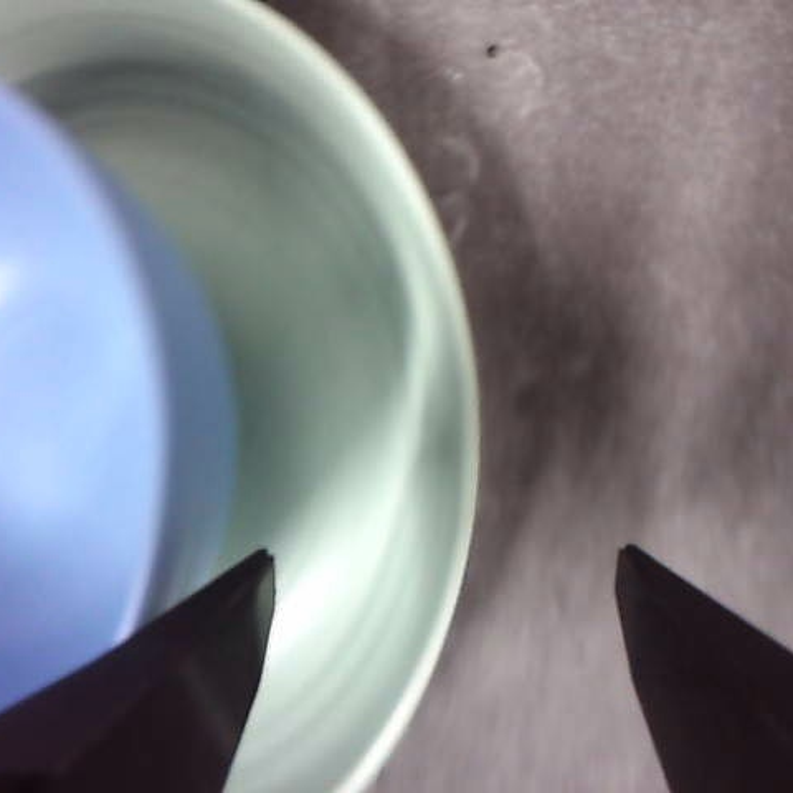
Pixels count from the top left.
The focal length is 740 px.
Are the gripper and the bowl seen at (18, 379) aligned to within 0.05 metres?
nope
Advance the TCP 0.03 metres along its approach direction: would it remain short of the bowl seen at (18, 379)?
yep
